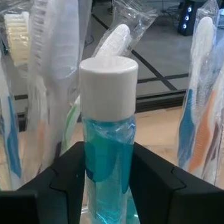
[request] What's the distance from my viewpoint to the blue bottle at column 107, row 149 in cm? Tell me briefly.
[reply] The range from the camera to the blue bottle at column 107, row 149 is 7.8 cm.
